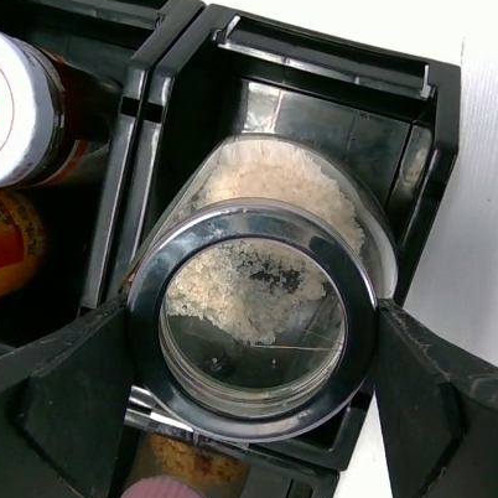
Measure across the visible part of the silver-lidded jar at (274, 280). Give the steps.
True span ≈ 10.2 cm
Opposite edges: (178, 418), (349, 175)
Span in pixels = √((349 - 178)² + (418 - 175)²) = 297 px
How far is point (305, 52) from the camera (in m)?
0.22
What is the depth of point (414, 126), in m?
0.24
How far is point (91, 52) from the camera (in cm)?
26.3
